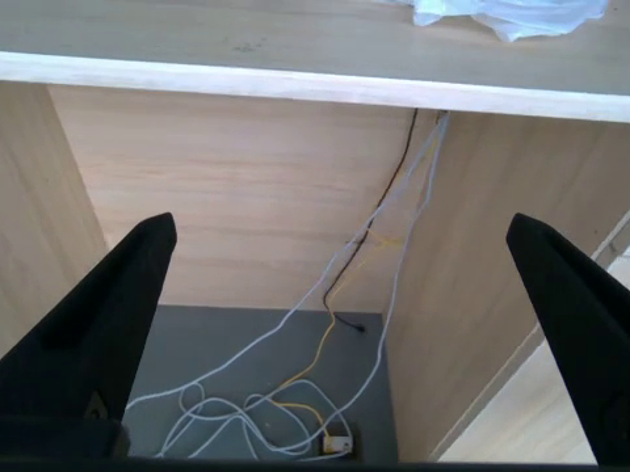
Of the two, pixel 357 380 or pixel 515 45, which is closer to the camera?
pixel 515 45

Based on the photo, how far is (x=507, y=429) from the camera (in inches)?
27.55

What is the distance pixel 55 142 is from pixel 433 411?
2.975 feet

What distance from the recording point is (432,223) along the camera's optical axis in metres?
0.907

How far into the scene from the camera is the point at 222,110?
855mm

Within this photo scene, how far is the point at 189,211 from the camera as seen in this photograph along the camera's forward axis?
1.039 m

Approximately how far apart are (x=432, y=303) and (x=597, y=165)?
0.494 metres

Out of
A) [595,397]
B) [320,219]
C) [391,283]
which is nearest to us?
[595,397]

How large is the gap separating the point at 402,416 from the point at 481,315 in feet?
1.615

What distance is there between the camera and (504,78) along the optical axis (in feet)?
0.941

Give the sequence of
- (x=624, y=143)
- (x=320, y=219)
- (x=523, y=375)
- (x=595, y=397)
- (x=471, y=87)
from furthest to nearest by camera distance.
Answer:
(x=320, y=219) → (x=523, y=375) → (x=624, y=143) → (x=471, y=87) → (x=595, y=397)

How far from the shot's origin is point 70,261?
942 millimetres

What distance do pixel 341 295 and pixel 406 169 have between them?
1.502 ft

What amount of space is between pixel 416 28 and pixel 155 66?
20.4cm

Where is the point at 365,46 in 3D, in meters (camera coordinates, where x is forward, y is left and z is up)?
(0.314, -0.036, 0.134)

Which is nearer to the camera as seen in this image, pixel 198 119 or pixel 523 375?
pixel 523 375

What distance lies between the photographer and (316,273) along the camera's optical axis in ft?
3.882

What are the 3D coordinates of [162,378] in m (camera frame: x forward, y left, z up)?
(1.142, 0.399, -0.373)

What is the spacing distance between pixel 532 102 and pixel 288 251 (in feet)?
2.894

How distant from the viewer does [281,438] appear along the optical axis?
3.499 feet

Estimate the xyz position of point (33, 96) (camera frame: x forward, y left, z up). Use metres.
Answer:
(0.786, 0.502, 0.249)

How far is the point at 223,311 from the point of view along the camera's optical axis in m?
1.282
